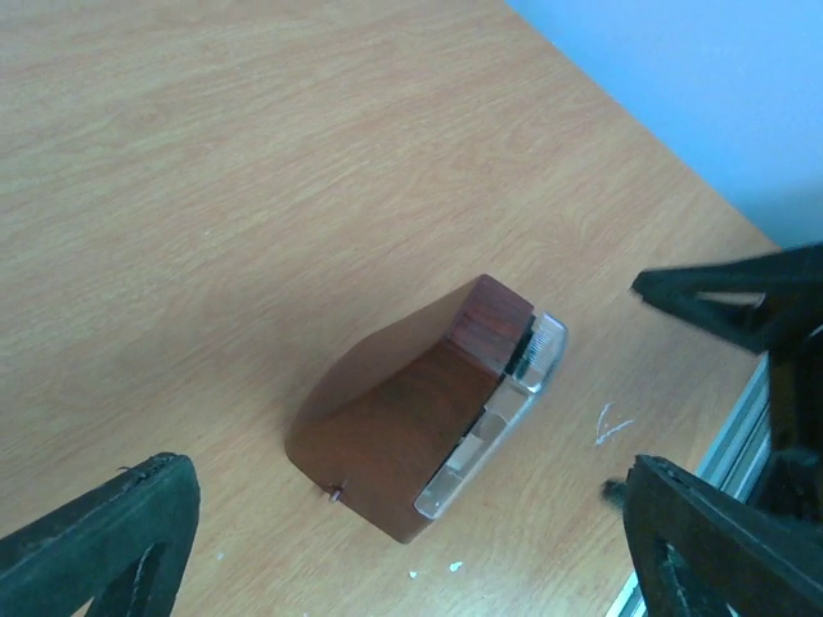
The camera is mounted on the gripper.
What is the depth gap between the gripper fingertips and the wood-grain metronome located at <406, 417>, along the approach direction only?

4 inches

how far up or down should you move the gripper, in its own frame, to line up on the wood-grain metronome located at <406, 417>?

down by 3 inches

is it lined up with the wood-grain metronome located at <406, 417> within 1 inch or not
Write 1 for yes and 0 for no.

0

